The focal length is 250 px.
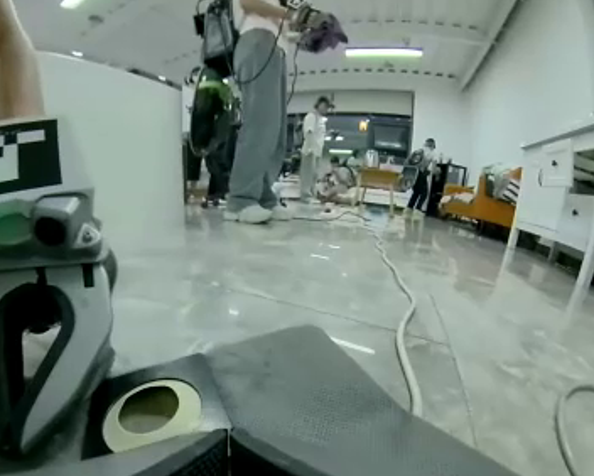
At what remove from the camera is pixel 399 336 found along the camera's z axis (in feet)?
0.87

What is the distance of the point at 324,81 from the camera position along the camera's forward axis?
552.5cm

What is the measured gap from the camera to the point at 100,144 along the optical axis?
657mm

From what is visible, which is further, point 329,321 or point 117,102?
point 117,102

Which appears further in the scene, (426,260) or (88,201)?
(426,260)

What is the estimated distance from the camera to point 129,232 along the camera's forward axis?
0.77m

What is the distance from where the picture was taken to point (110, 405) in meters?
0.11

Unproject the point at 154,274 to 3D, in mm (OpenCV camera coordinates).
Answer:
(-241, 54, 390)

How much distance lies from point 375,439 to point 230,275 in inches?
13.01

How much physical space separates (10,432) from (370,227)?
146.1 cm

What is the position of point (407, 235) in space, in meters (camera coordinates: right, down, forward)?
(0.529, -0.026, 1.255)

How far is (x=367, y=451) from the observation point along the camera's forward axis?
122mm

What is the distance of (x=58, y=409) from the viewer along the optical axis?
0.212 ft

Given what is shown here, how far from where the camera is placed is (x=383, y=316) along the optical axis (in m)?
0.32

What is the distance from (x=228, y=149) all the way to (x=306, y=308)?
1853 millimetres

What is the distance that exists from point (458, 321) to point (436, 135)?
5.61 metres

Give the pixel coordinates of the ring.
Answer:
[152, 411]

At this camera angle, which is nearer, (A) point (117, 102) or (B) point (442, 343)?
(B) point (442, 343)
